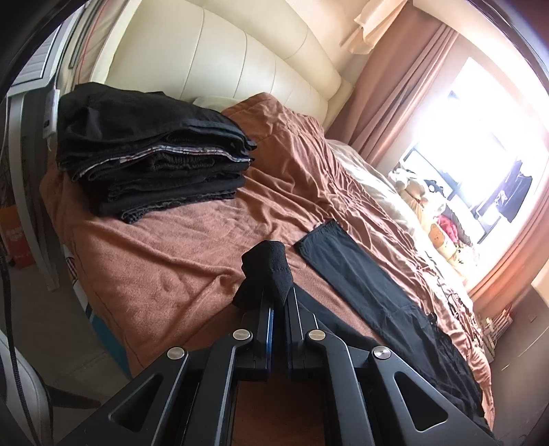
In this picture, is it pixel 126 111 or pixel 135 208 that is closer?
pixel 126 111

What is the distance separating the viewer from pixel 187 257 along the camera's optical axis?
0.773 feet

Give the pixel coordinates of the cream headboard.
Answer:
[240,51]

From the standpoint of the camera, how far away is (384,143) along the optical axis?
133.8 cm

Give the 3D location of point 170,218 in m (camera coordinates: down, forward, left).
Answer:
(-0.027, 0.264, 0.144)

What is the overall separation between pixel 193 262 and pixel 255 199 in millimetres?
217

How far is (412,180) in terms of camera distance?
1402 millimetres

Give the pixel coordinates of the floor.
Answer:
[51,309]

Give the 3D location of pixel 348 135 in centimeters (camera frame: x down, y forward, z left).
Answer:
(-81.6, 145.6, -57.9)

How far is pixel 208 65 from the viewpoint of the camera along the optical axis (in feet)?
1.500

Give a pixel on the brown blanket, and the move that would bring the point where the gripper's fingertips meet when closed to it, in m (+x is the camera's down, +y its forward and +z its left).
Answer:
(172, 257), offset (-0.013, 0.084, 0.114)

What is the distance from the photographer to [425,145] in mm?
1775

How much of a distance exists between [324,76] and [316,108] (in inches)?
9.67

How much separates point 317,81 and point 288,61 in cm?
34.9

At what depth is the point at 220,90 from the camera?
0.564 metres

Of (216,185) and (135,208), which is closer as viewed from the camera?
(135,208)

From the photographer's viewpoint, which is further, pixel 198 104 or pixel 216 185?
pixel 198 104

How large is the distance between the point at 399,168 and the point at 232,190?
1.933 metres

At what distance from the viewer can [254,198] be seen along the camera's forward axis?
411 mm

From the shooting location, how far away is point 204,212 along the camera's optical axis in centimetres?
31.9
